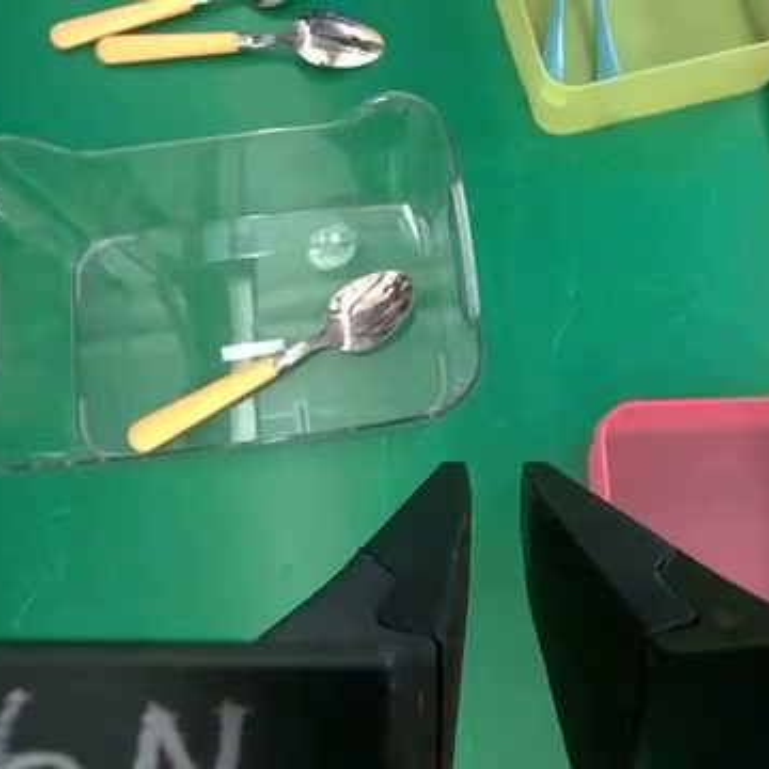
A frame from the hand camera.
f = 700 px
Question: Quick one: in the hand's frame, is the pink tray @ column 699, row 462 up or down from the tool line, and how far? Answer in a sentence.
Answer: The up/down offset of the pink tray @ column 699, row 462 from the tool axis, in the gripper frame, is 140 mm down.

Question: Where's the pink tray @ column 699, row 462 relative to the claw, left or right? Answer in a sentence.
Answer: For alignment with the pink tray @ column 699, row 462, the direction of travel is right.

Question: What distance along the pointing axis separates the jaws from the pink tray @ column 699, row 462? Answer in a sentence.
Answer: The forward offset of the pink tray @ column 699, row 462 from the gripper's fingertips along the gripper's pointing direction is 285 mm.

